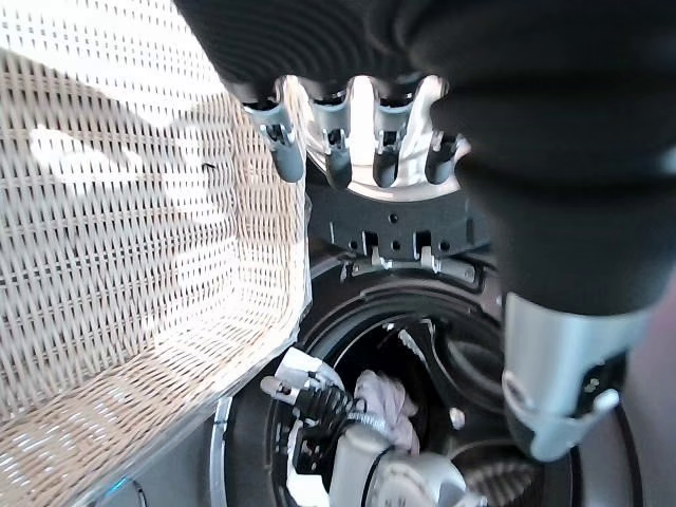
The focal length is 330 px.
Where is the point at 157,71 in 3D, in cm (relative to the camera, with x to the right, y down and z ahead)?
(-13.4, -14.1, 23.8)

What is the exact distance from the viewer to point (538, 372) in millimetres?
80

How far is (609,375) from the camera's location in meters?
0.075

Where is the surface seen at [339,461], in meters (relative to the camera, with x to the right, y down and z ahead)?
(-0.005, 0.164, 0.280)

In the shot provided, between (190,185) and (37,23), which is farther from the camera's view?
(190,185)

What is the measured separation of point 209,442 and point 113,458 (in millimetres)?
274

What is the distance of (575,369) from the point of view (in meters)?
0.075

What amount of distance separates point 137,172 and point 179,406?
0.176 meters

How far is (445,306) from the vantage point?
401 millimetres

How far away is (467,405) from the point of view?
717 mm

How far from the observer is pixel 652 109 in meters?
0.045

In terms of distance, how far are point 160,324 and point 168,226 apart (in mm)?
87

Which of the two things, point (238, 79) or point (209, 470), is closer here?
point (238, 79)

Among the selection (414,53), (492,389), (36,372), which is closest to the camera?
(414,53)

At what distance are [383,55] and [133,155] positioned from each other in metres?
0.236

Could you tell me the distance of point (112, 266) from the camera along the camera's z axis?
0.243 meters

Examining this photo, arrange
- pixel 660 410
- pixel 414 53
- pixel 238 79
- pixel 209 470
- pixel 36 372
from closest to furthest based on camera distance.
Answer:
pixel 414 53 → pixel 238 79 → pixel 36 372 → pixel 660 410 → pixel 209 470

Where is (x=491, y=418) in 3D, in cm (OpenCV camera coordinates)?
(30.3, 31.2, 68.4)

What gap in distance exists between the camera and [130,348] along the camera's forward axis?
27.2cm

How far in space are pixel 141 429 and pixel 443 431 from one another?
65.2cm

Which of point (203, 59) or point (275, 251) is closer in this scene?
point (203, 59)

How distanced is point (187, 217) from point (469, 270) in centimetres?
31.0

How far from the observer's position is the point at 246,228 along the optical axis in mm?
330
